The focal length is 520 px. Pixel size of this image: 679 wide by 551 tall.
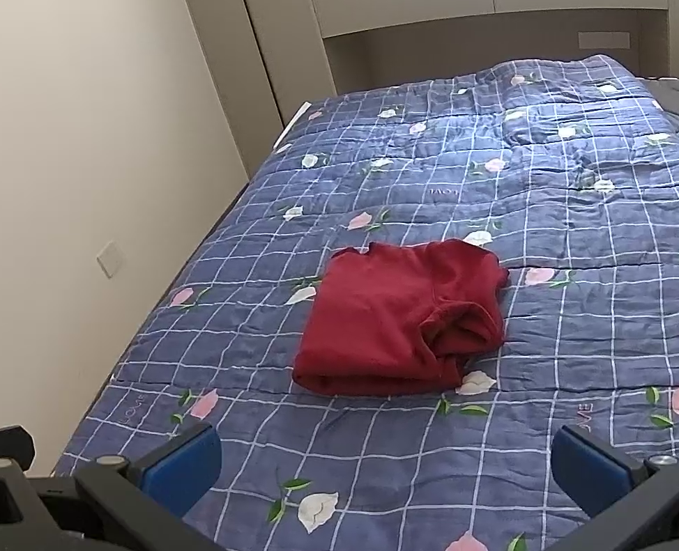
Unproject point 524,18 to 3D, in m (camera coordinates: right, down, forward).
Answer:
(0.785, -1.149, 1.977)

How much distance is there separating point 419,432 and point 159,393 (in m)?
0.388

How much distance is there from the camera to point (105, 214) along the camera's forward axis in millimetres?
1610

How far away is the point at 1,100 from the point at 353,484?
1398mm

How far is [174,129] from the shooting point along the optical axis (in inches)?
76.18

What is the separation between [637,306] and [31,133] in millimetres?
1560

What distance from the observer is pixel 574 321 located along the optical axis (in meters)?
0.584

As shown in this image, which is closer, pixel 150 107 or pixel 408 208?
pixel 408 208

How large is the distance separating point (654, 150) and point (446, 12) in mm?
1166

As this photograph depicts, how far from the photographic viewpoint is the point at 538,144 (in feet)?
3.250

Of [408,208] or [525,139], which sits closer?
[408,208]

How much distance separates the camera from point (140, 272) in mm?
1765

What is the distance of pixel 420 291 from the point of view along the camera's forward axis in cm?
66.6

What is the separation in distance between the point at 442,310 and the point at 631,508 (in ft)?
1.745

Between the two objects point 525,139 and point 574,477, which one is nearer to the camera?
point 574,477

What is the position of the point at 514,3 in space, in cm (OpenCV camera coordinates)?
(60.9, -100.1, 161.4)

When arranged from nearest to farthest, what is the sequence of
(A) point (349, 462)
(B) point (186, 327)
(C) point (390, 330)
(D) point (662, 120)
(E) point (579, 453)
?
(E) point (579, 453), (A) point (349, 462), (C) point (390, 330), (B) point (186, 327), (D) point (662, 120)

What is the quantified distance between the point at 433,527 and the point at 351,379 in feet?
0.716

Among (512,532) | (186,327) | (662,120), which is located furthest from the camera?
(662,120)

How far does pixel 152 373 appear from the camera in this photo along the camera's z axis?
2.431 ft

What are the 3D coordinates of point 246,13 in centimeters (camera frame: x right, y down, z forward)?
(-40.0, -107.6, 191.4)

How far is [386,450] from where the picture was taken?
1.744 ft

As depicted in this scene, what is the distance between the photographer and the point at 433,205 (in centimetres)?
91.2
